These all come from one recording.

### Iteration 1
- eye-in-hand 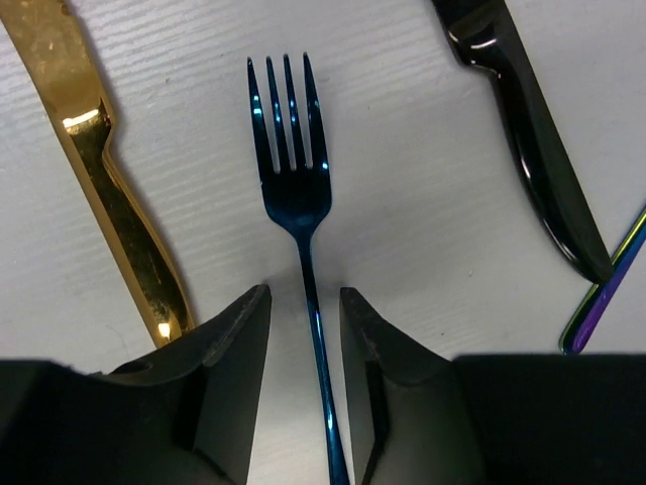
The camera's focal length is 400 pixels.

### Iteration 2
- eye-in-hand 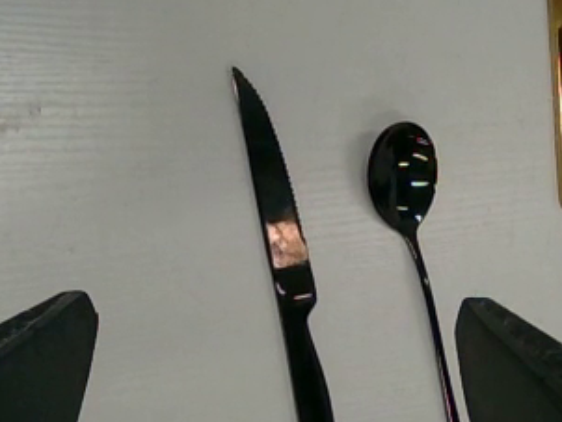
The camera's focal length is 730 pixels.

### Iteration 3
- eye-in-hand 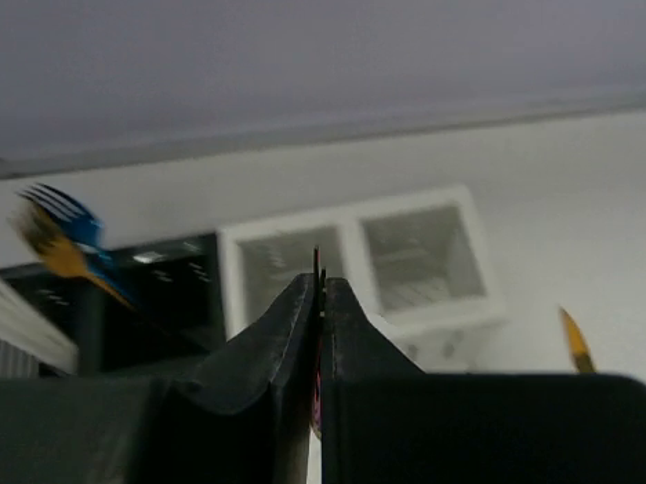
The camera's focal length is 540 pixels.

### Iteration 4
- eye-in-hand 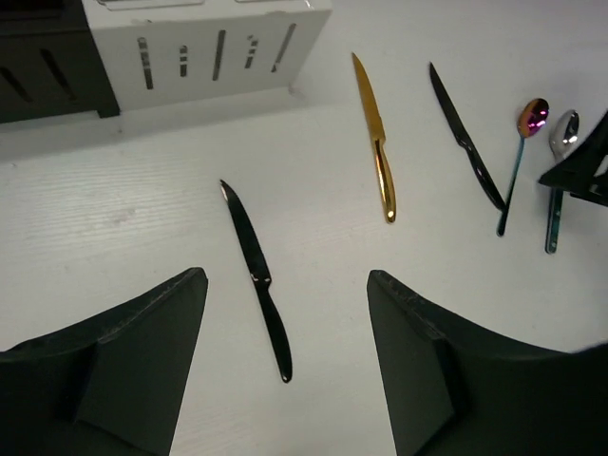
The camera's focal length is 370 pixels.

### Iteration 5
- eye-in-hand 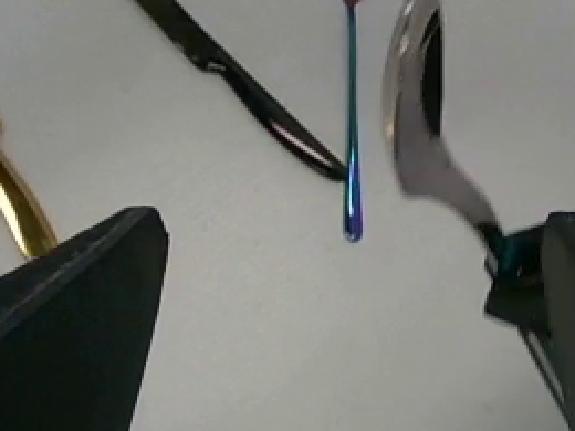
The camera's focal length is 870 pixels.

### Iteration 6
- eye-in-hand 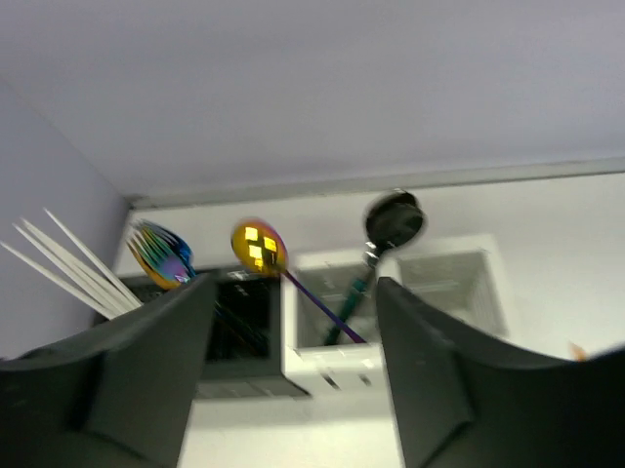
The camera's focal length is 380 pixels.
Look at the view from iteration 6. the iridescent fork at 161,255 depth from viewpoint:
33 centimetres.
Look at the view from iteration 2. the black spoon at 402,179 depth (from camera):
35 centimetres.
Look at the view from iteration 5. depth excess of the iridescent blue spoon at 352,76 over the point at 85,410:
41 centimetres.
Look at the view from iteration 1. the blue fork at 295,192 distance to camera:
13 centimetres.
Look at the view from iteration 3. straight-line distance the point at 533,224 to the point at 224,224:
32 centimetres.
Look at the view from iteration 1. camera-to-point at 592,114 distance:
13 centimetres.
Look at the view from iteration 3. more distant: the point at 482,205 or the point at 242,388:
The point at 482,205.
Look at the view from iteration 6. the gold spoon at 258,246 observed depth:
30 centimetres.
